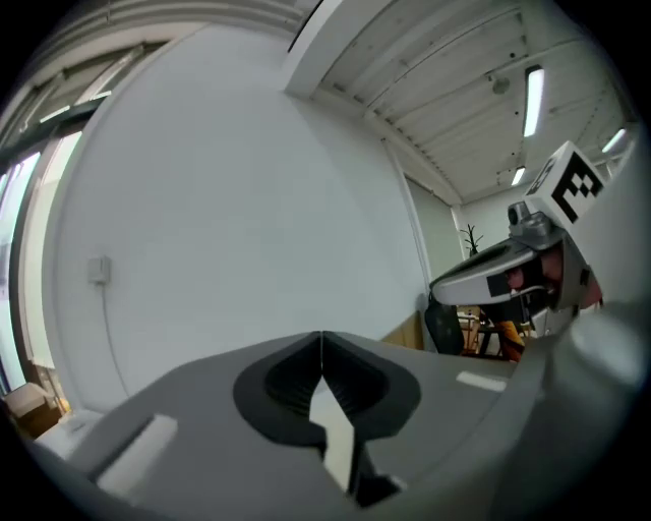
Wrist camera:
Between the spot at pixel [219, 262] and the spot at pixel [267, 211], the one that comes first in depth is the spot at pixel [219, 262].
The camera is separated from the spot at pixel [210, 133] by 47 centimetres.
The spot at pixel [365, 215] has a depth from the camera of 90 centimetres.
